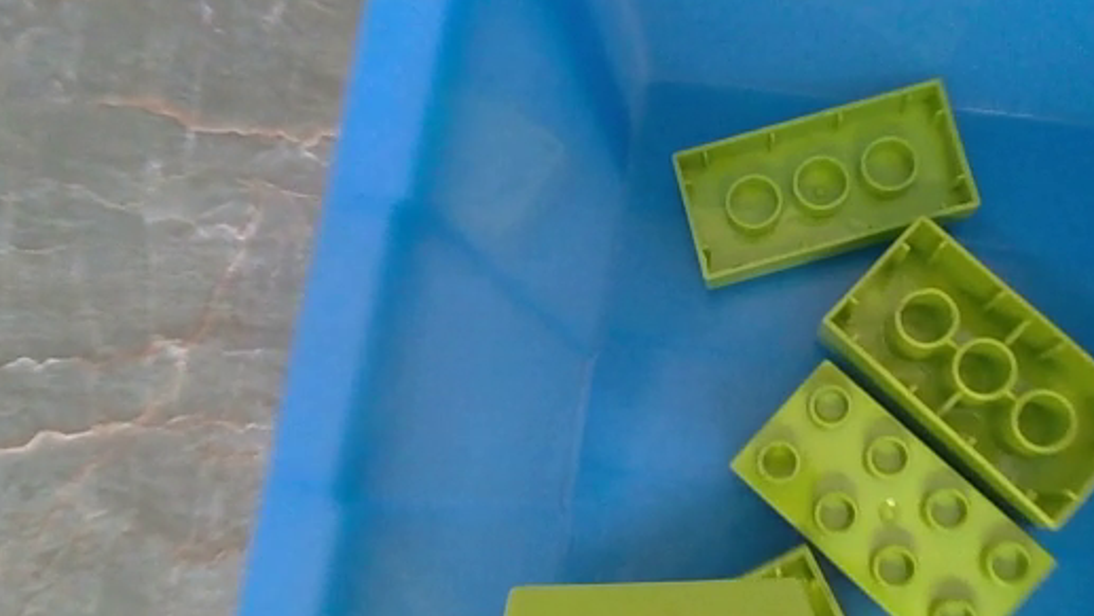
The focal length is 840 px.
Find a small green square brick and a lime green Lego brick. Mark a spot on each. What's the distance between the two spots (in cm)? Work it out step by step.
Small green square brick: pixel (809, 189), depth ≈ 19.1 cm
Lime green Lego brick: pixel (991, 379), depth ≈ 17.5 cm
Difference in the image plane ≈ 5.7 cm
Depth difference = 19.1 − 17.5 = 1.6 cm
Distance = √(difference in the image plane² + depth difference²) = √(5.7² + 1.6²) = 5.9 cm
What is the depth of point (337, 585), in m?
0.098
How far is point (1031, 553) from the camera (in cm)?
16.9
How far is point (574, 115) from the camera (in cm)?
15.8
